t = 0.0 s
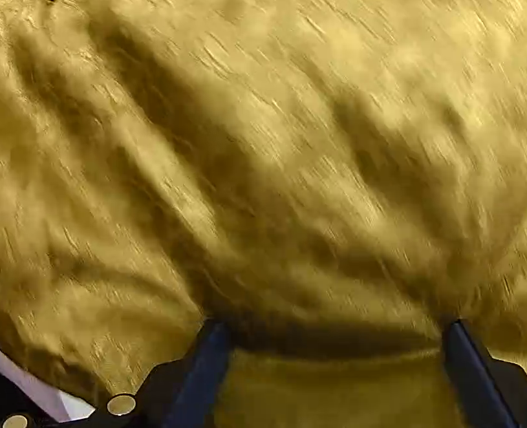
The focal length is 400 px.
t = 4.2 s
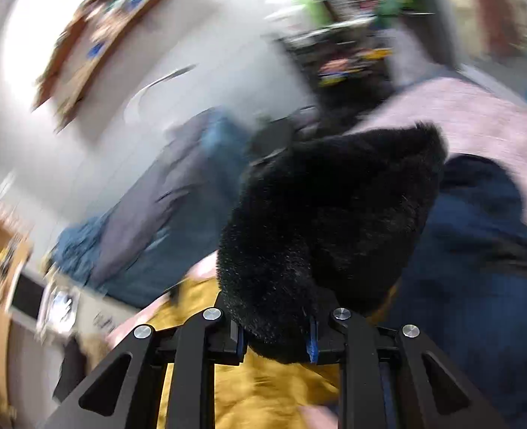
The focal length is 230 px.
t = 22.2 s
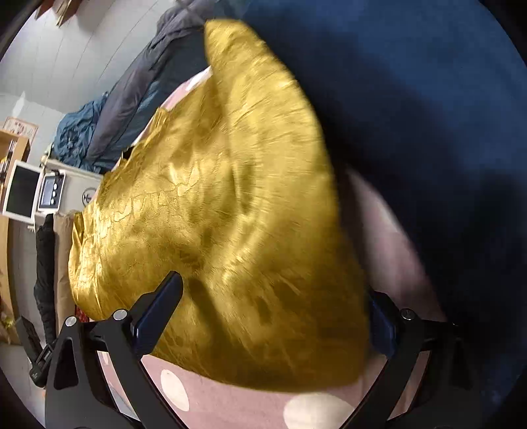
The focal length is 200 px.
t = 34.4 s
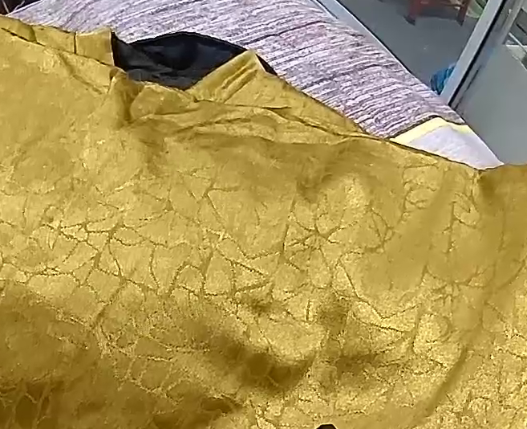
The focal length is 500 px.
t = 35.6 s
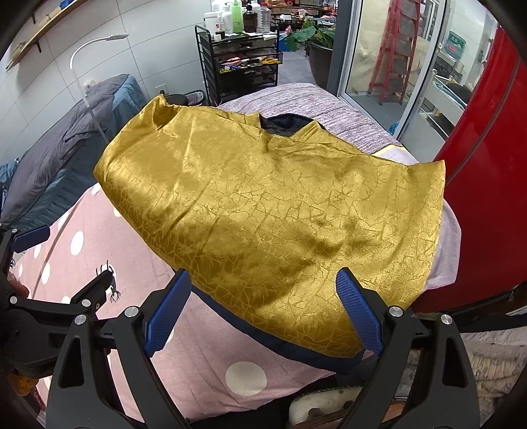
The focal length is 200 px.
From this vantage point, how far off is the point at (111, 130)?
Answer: The z-distance from the camera to the point at (111, 130) is 68.3 centimeters.
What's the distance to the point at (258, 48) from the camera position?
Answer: The z-distance from the camera to the point at (258, 48) is 67.9 centimeters.
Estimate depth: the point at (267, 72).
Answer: The point at (267, 72) sits 82.1 centimeters from the camera.
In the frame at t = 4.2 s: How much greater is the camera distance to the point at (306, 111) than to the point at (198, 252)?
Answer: The front-to-back separation from the point at (198, 252) back to the point at (306, 111) is 20.4 centimeters.
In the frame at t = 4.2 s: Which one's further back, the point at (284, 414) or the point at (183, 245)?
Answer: Looking at the point at (284, 414) and the point at (183, 245), the one further back is the point at (183, 245).
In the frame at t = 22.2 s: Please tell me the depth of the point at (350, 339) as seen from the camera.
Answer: The z-distance from the camera to the point at (350, 339) is 7.7 centimeters.
